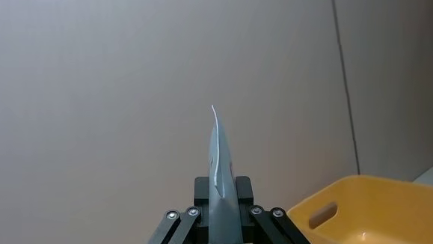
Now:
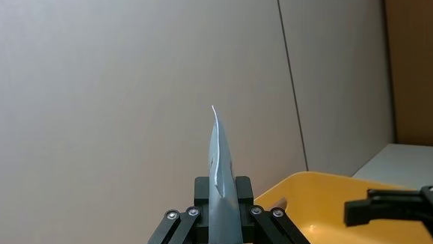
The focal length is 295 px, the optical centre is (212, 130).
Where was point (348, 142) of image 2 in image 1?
[403, 148]
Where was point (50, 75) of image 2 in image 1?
[115, 66]
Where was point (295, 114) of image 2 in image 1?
[347, 116]
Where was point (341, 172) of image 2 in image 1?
[395, 180]
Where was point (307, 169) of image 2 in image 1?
[359, 173]
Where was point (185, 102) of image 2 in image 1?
[237, 98]
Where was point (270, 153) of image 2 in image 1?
[320, 154]
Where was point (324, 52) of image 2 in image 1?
[379, 52]
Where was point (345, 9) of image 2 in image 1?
[403, 7]
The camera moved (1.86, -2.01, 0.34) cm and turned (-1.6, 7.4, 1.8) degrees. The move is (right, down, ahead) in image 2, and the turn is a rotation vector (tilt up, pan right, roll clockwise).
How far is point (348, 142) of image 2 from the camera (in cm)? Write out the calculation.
Match in image 1: (403, 148)
Lens distortion: small
With the camera's turn undone = (403, 148) rotated by (1.6, -7.4, -1.8) degrees = (353, 134)
Parallax in y = 134 - 142 = -8 px, too small to triangulate
Estimated depth: about 75.1 cm
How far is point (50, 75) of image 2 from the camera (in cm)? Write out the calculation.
Match in image 1: (115, 66)
Lens distortion: small
With the camera's turn undone = (115, 66) rotated by (1.6, -7.4, -1.8) degrees = (68, 57)
Parallax in x = 68 - 50 = 18 px
Pixels from centre = 68 - 212 = -144 px
Depth = (focal length * move right - pixels from centre * move ahead) / parallax = (295 * 1.86 - (-144) * 0.34) / 18 = (548.7 - (-48.96)) / 18 = 597.66 / 18 = 33.2 cm
